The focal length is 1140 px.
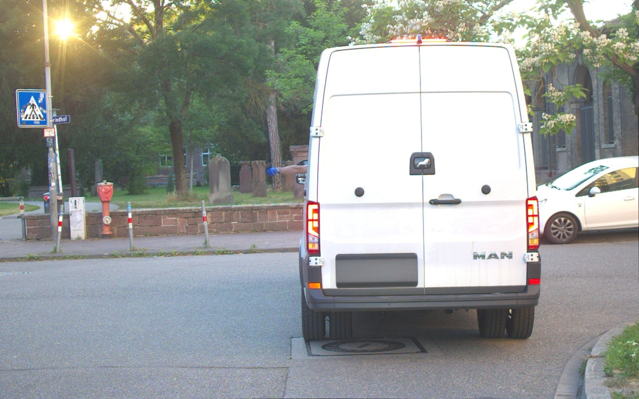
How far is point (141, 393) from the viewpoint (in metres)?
7.98

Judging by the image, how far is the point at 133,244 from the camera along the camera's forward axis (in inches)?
941

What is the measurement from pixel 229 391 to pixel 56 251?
15.7 meters

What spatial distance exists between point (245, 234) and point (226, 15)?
59.8 feet

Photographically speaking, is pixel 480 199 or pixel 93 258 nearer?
pixel 480 199

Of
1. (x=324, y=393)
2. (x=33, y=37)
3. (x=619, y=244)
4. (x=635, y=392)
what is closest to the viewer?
(x=635, y=392)

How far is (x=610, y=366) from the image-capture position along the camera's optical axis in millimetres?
8229

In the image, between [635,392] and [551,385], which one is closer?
[635,392]

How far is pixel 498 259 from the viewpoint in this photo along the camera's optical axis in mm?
9016

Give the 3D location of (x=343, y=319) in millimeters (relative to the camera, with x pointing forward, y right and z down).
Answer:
(9876, 229, 1071)

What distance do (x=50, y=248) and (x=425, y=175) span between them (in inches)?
641

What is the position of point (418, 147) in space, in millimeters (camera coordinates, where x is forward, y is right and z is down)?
(9025, 804, -376)

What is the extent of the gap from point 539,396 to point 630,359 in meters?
0.67

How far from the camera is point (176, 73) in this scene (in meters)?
40.0

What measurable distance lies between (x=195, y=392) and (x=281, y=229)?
57.5 ft

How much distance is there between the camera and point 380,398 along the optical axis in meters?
7.89

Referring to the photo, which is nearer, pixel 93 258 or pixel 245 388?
pixel 245 388

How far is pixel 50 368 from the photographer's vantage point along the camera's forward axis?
904cm

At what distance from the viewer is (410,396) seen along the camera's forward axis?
315 inches

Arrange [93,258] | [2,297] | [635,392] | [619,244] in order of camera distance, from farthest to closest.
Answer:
[93,258] → [619,244] → [2,297] → [635,392]

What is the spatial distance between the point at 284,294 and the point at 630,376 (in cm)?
704

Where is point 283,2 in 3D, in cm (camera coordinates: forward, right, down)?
(4847, -144, -816)

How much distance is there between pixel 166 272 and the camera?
57.8 feet
